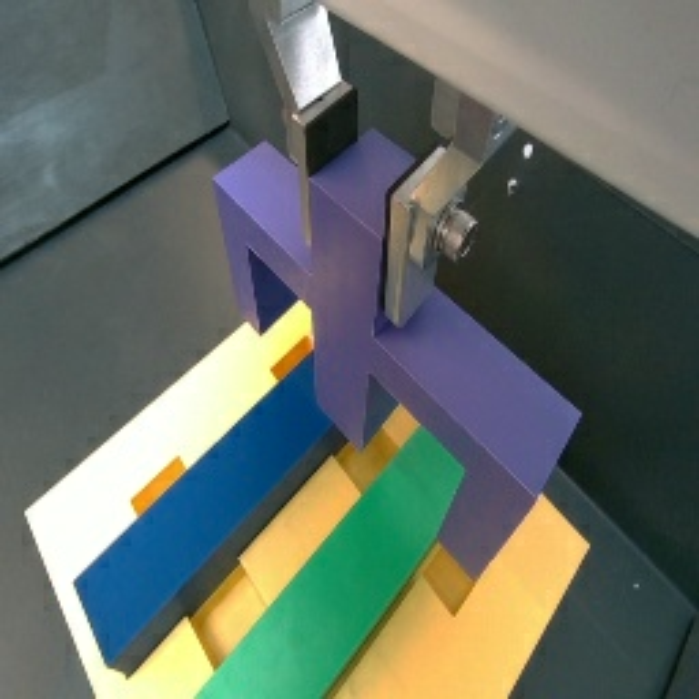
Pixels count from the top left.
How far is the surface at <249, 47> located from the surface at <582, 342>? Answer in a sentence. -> It comes to 35.6 cm.
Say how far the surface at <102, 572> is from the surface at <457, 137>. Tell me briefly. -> Somewhere around 21.1 cm.
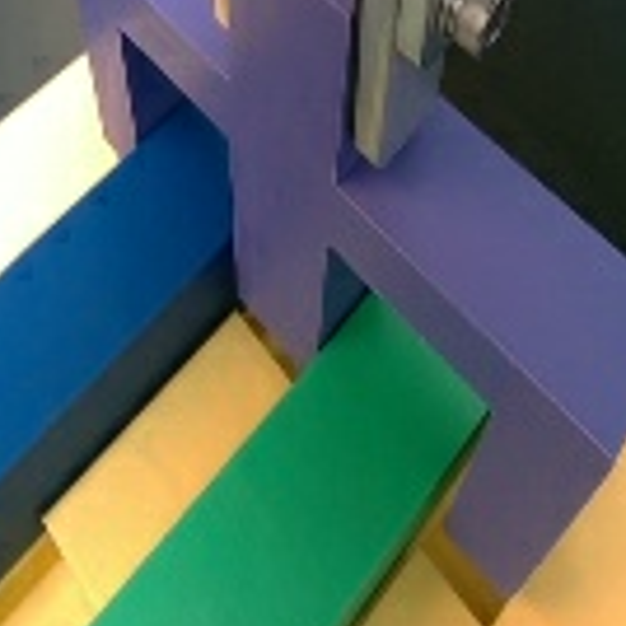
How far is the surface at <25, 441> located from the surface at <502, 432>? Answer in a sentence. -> It comes to 11.1 cm.
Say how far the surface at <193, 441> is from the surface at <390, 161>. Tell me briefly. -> Somewhere around 9.0 cm.
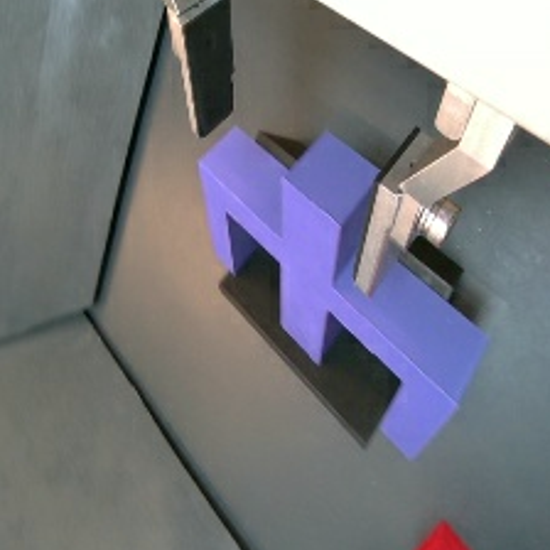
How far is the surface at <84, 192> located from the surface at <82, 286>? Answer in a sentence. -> It comes to 7.5 cm.
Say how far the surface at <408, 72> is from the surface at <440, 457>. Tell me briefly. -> Somewhere around 17.1 cm.
